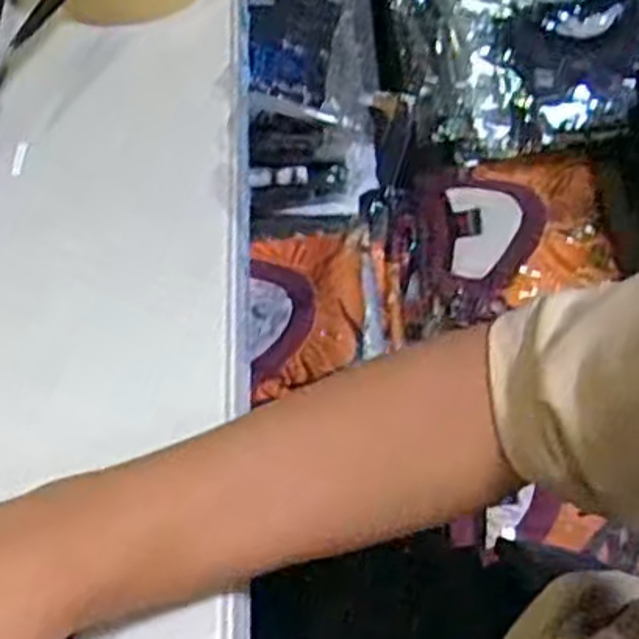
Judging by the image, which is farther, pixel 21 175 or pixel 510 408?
pixel 21 175

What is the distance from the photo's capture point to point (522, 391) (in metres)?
0.423

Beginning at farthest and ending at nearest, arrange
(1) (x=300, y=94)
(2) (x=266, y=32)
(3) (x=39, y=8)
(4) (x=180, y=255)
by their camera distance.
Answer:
(2) (x=266, y=32)
(1) (x=300, y=94)
(3) (x=39, y=8)
(4) (x=180, y=255)

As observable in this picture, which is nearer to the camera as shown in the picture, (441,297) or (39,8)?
(39,8)

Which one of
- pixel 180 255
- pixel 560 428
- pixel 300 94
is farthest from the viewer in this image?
pixel 300 94

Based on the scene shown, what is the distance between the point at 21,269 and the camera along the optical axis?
0.544 meters

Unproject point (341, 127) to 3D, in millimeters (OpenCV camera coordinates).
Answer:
(22, -187, 911)

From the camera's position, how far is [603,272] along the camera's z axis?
2.980 ft

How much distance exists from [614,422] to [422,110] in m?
0.712

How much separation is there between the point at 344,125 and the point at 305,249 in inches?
5.11

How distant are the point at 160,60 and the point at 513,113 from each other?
20.31 inches

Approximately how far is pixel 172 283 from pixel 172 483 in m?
0.172

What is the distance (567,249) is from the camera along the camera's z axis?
3.031 ft

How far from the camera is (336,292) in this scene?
0.899 m

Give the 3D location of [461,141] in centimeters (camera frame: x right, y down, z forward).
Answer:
(16.0, -20.0, 104.6)

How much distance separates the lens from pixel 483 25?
104.1 cm

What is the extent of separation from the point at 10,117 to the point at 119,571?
0.318 meters

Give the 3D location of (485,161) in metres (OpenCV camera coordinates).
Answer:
(0.184, -0.175, 1.033)

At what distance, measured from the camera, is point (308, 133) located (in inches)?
35.63

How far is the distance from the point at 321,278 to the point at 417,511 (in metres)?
0.496

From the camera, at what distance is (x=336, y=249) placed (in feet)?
3.002

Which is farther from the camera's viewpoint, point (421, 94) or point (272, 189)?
point (421, 94)

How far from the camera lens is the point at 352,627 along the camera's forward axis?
0.578 meters
